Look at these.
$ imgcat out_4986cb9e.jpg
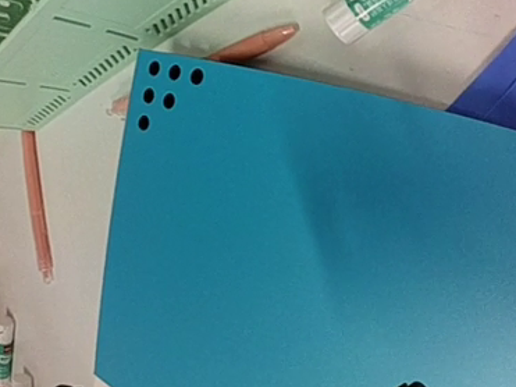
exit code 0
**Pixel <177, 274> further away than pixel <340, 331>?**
yes

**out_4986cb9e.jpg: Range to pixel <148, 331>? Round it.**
That's 0.26m.

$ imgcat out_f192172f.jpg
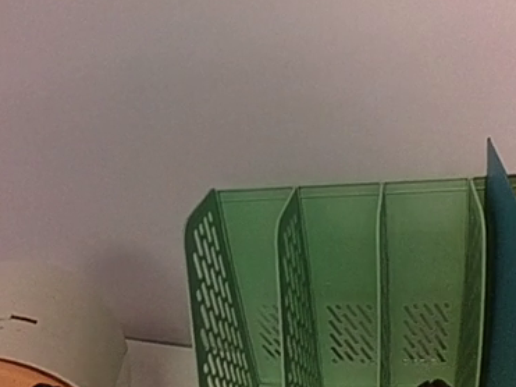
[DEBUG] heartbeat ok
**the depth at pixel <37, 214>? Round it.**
Pixel <37, 214> sits about 0.69m away.

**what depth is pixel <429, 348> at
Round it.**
I'd say 0.48m.

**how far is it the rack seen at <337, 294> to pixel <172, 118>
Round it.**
Around 0.28m, point to point.

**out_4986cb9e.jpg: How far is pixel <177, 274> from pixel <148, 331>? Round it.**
My estimate is 0.05m.

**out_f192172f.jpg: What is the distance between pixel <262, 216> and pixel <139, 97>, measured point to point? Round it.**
Looks like 0.22m.

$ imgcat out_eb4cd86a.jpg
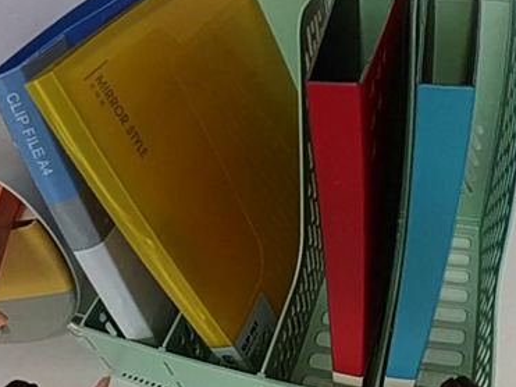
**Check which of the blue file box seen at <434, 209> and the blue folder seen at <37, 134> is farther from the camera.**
I'd go with the blue folder.

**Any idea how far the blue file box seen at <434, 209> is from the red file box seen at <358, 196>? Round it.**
Looks like 0.03m.

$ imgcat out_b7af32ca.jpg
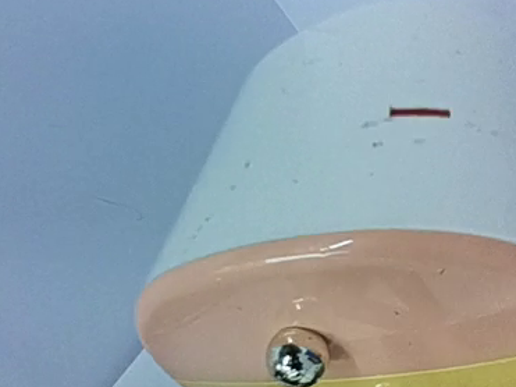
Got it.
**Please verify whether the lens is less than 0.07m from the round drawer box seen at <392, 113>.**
no

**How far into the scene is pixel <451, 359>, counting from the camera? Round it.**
Its depth is about 0.16m.

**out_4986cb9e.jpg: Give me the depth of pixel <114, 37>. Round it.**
About 0.26m from the camera.

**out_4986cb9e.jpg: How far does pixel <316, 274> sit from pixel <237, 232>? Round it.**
The distance is about 0.04m.

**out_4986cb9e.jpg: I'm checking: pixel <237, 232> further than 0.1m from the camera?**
yes

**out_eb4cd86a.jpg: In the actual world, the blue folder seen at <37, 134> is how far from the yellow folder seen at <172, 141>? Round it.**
Close to 0.08m.

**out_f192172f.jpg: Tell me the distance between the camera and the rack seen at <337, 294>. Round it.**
Estimated at 0.48m.

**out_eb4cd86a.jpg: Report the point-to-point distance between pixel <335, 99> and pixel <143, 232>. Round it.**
My estimate is 0.15m.

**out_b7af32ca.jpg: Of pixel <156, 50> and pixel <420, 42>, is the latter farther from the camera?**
no

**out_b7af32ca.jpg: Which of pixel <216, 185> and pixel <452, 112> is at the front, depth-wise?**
Should be pixel <452, 112>.

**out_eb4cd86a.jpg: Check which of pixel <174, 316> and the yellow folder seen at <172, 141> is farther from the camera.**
Pixel <174, 316> is more distant.

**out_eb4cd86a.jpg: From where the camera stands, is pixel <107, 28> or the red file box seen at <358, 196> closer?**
The nearer one is the red file box seen at <358, 196>.

